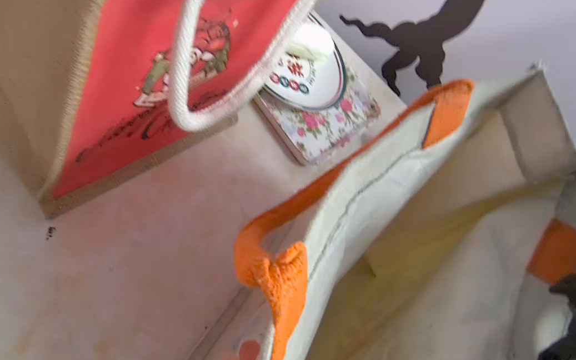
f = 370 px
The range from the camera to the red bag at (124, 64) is 20.7 cm.
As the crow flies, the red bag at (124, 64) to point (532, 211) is 29.8 cm.
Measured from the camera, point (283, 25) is 29.6 cm away.
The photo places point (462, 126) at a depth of 29.0 cm.
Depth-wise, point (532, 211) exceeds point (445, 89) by 5.7 cm.
